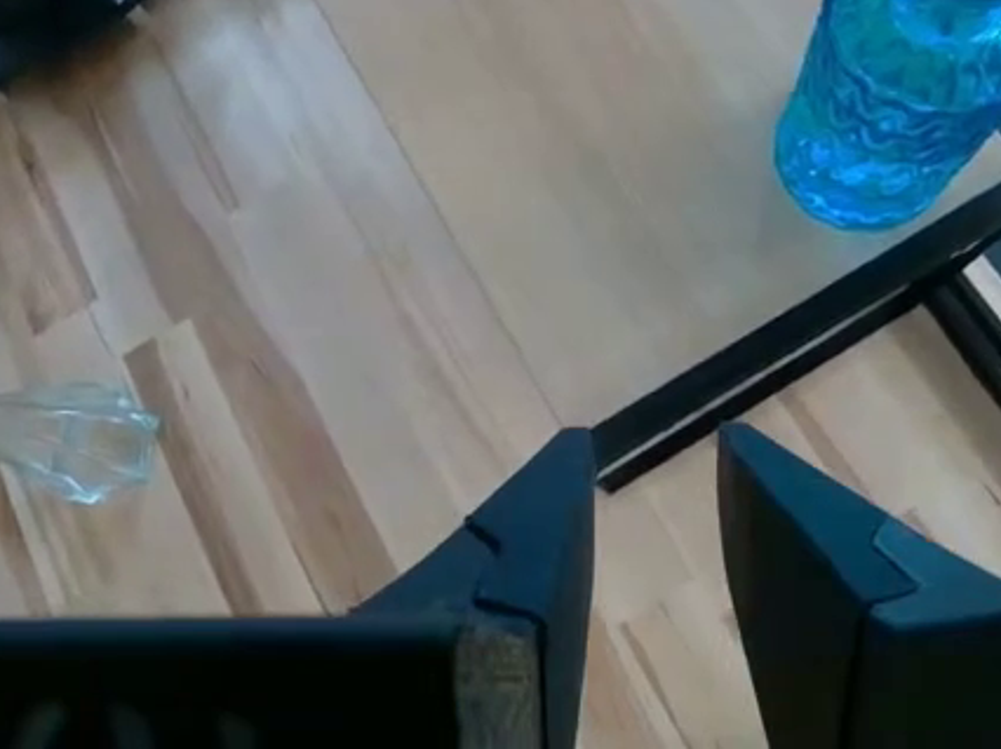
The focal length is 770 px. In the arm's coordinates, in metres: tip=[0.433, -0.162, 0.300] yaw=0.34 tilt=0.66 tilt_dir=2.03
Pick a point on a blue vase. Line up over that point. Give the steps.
Blue vase: at (936, 31)
Going straight down, the gripper lands at: (659, 531)
Offset right in the image ≈ 0.073 m
Offset up in the image ≈ 0.113 m
Image right, in the arm's axes = (cos(yaw), sin(yaw)) = (cos(0.34), sin(0.34)) = (0.943, 0.333)
Image up, in the arm's axes = (-sin(yaw), cos(yaw)) = (-0.333, 0.943)
Move = offset right × image right + offset up × image up = 0.073 × (0.943, 0.333) + 0.113 × (-0.333, 0.943) = (0.031, 0.131) m
Goal = tip + move = (0.433, -0.162) + (0.031, 0.131) = (0.464, -0.031) m
Length of the move = √(0.031² + 0.131²) = 0.135 m
Already lined up (within 0.02 m)? 0.135 ≥ 0.02, so no
